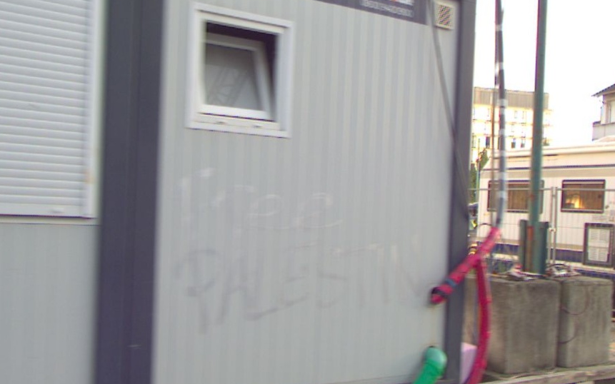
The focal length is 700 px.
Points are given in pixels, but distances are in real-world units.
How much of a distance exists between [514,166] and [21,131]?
12.6m

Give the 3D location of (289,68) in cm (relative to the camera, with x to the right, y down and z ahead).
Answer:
(-11, -68, 410)

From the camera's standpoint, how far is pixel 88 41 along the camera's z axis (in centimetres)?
340

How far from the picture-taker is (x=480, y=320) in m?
4.94

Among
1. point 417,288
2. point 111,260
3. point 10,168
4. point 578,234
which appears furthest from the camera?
point 578,234

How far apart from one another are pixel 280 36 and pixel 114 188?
1312 mm

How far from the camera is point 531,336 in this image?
5.73 m

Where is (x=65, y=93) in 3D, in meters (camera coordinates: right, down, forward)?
(-1.18, -0.46, 3.37)

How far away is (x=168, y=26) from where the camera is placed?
3677 mm

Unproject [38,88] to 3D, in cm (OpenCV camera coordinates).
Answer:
(-128, -47, 329)

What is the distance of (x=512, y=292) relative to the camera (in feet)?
18.2

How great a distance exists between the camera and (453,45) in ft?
16.4

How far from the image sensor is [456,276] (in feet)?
15.9

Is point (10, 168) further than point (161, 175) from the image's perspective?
No

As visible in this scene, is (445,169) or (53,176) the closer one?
(53,176)

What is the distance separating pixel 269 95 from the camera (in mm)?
4056

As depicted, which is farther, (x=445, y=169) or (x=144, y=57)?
(x=445, y=169)

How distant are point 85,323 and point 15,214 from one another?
0.63m

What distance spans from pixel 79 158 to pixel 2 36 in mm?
634

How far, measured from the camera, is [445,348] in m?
4.85

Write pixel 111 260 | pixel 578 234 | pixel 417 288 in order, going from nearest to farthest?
pixel 111 260
pixel 417 288
pixel 578 234

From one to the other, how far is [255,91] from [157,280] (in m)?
1.23

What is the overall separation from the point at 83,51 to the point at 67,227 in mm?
830
